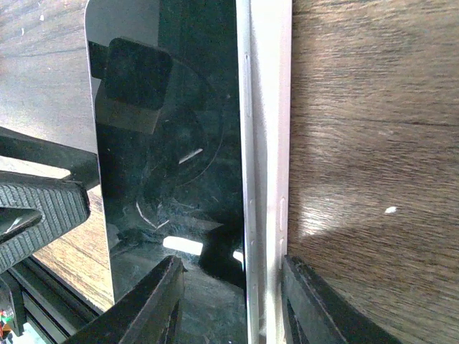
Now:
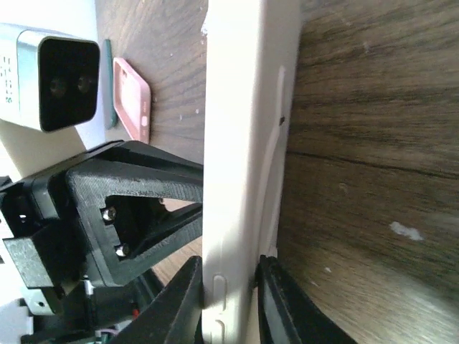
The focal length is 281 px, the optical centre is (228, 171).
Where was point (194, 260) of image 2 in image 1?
on the gripper
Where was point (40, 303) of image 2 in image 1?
out of view
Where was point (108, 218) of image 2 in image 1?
out of view
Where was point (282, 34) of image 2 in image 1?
out of view
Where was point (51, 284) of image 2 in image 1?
out of view
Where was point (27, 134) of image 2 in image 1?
out of view
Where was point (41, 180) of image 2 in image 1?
out of view
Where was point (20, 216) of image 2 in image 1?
out of view
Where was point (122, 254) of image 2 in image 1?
out of view
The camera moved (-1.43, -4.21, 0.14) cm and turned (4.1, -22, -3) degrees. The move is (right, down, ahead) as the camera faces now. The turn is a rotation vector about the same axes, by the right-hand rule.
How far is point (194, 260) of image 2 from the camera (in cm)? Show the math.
In image 1: it moves with the camera, so can't triangulate
Depth ≈ 8.7 cm
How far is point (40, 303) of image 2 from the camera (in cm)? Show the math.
In image 1: out of view, so can't triangulate
Depth ≈ 13.2 cm
